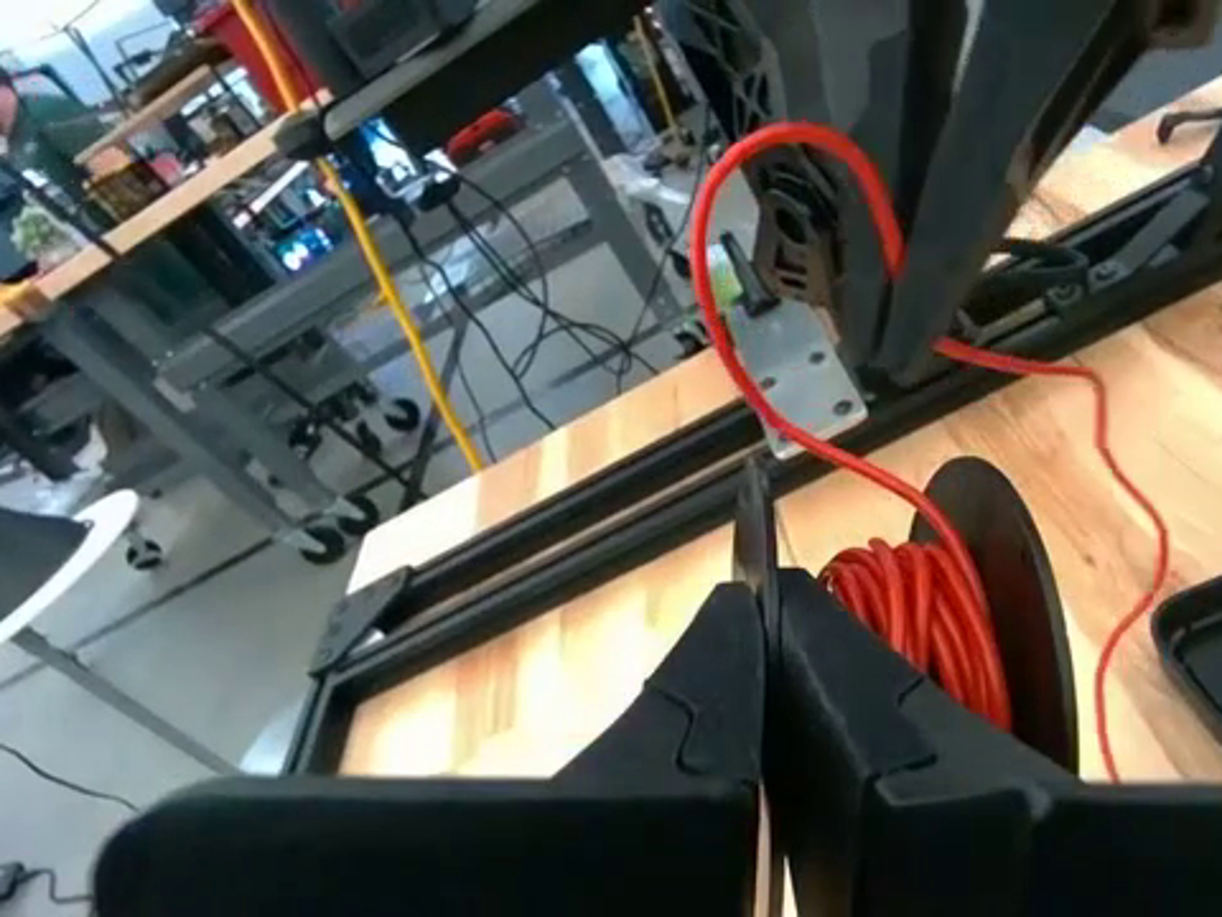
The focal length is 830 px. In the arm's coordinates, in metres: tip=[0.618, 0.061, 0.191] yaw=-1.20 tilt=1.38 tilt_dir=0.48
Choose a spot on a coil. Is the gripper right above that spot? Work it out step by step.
Coil: at (930, 625)
Where the gripper would land: below the picture
Error right in the picture ≈ 0.018 m
Error up in the picture ≈ -0.001 m
Picture right, in the arm's axes = (cos(yaw), sin(yaw)) = (cos(-1.20), sin(-1.20)) = (0.362, -0.932)
Picture up, in the arm's axes = (-sin(yaw), cos(yaw)) = (0.932, 0.362)
Move = error right × picture right + error up × picture up = 0.018 × (0.362, -0.932) + (-0.001) × (0.932, 0.362) = (0.006, -0.017) m
Target = tip + move = (0.618, 0.061) + (0.006, -0.017) = (0.624, 0.044) m
Distance to move = √(0.006² + (-0.017)²) = 0.018 m
Lined up (within 0.02 m)? 0.018 < 0.02, so yes
